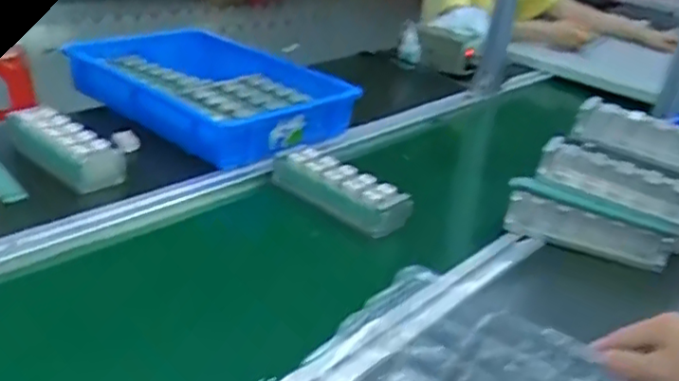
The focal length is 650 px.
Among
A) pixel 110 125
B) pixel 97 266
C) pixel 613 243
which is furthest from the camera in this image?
pixel 110 125

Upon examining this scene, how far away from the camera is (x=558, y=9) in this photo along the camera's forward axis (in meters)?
2.02

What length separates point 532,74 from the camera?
1.60 meters

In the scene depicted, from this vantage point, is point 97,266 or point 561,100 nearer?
point 97,266

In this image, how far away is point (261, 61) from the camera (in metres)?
1.16

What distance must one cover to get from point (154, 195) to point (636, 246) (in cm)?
61.2

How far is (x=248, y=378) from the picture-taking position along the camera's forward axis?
90.3 cm

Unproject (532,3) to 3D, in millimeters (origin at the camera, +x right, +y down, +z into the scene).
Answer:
(632, -613, 2129)

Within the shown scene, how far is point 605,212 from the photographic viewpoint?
80.0 cm

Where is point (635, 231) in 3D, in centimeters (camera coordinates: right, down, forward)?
(36.0, 5.0, 79.1)

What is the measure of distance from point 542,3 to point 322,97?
1.26 metres

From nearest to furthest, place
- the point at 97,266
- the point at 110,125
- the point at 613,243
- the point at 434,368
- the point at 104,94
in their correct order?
the point at 434,368
the point at 613,243
the point at 97,266
the point at 104,94
the point at 110,125

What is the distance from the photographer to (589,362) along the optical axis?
57.6 centimetres

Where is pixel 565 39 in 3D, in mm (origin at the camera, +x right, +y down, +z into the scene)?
(728, -487, 2093)

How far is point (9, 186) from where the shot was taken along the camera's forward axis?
0.78 meters

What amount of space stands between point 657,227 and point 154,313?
2.231ft

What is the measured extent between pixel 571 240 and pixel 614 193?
0.261 feet

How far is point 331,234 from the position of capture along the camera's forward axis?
84.9 cm

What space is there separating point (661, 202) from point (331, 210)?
1.333 feet

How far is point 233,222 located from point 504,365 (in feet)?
1.43

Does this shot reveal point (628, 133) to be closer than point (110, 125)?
Yes

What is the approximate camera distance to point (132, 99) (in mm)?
964

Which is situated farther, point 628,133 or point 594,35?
point 594,35
